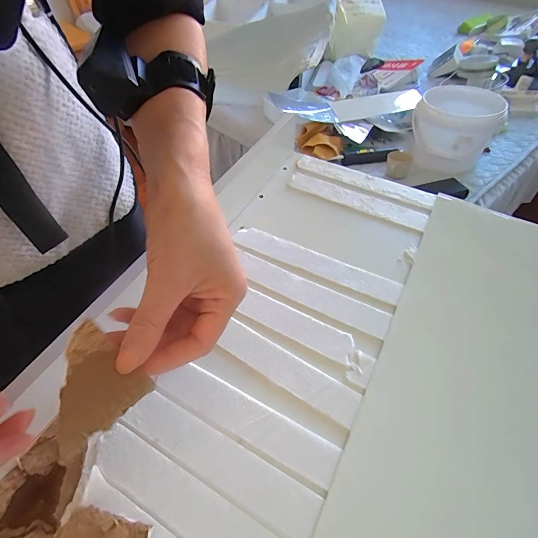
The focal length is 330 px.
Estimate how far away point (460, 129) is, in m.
0.809
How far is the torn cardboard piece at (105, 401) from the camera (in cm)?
18.4
